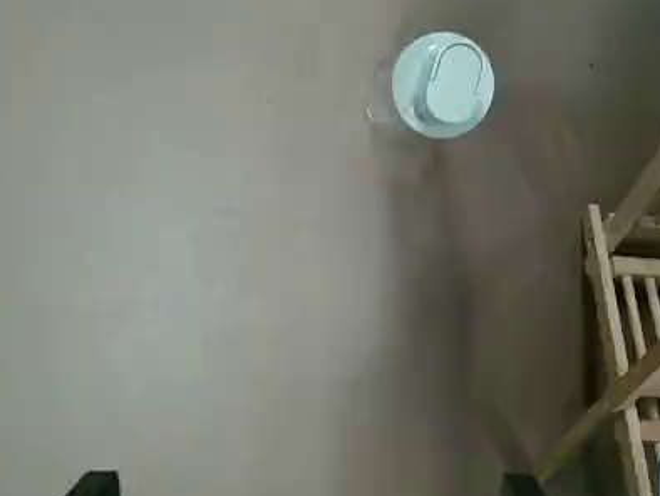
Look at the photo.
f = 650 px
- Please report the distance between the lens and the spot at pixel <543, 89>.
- 606 mm.
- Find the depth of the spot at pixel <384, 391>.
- 654 mm.
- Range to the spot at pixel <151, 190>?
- 611 mm.
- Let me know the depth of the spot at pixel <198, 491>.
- 667 mm.
